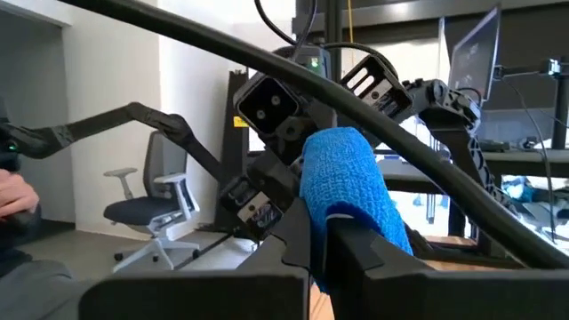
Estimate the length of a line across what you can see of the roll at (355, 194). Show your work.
True size ≈ 2.7 cm
Edges: (306, 204), (386, 188)
Size in the image = √((386 - 306)² + (204 - 188)²) = 82 px
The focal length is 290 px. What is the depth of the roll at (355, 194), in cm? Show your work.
Depth = focal length × true size / size in the image = 290 × 2.7 / 82 = 9.5 cm
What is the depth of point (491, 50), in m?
0.985
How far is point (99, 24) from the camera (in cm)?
262.3
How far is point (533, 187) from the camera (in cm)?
259.3
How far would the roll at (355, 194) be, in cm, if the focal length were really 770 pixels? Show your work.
Depth = focal length × true size / size in the image = 770 × 2.7 / 82 = 25.4 cm
